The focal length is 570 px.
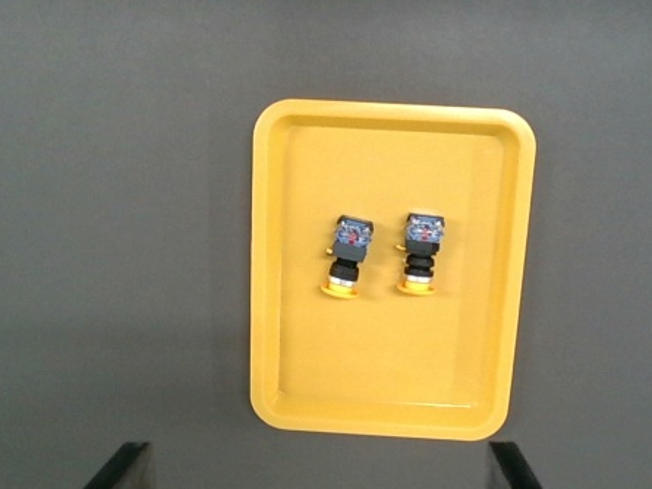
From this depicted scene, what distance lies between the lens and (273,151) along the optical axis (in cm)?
55.0

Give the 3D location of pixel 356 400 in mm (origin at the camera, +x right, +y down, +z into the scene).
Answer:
(34, 168, 604)

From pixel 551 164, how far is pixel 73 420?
58.3cm

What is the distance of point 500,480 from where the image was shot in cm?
13.0

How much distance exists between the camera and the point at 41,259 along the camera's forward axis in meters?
0.61

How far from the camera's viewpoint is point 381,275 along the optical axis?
1.902 ft

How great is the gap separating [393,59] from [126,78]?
26.4 centimetres

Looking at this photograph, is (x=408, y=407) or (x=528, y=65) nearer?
(x=528, y=65)

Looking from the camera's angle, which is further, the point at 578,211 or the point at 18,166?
the point at 18,166

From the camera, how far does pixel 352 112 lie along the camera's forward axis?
531mm

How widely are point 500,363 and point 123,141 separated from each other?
17.43 inches

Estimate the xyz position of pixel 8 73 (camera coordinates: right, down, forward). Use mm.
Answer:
(-319, -171, 583)

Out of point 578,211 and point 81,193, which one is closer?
point 578,211

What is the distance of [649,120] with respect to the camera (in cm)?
53.4

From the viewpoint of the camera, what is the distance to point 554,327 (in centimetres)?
57.4

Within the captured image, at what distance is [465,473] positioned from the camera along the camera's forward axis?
609mm

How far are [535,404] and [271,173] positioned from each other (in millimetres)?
366

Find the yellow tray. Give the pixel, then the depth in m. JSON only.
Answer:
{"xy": [301, 350], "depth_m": 0.600}
